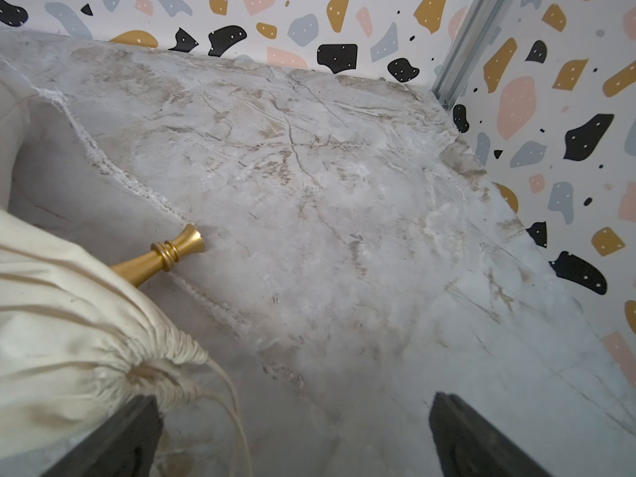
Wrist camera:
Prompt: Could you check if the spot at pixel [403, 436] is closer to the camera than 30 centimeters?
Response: Yes.

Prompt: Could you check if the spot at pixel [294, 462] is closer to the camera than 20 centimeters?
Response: Yes.

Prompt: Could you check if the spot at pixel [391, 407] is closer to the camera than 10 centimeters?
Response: No.

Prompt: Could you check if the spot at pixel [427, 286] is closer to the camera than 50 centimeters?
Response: Yes.

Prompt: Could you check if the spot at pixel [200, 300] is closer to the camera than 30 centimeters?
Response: Yes.

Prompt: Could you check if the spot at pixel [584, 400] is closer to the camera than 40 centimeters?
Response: Yes.

